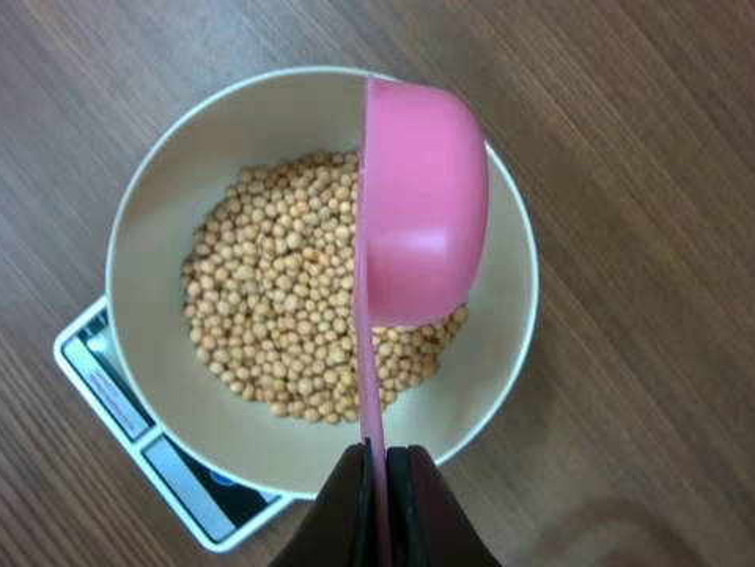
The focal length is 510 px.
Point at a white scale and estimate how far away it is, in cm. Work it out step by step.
Pixel: (224, 511)
Opposite edges: (68, 328), (255, 532)
Size in the image = √((255 − 68)² + (532 − 328)²) = 277 px
Actual size ≈ 15.3 cm
Distance from the camera = focal length × actual size ÷ size in the image = 510 × 15.3 ÷ 277 = 28.2 cm
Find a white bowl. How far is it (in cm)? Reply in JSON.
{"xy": [283, 115], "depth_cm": 22.0}
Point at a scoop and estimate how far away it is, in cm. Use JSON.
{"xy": [422, 175], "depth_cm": 11.8}
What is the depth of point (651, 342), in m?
0.303
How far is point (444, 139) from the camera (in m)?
0.120
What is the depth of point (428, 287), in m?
0.126
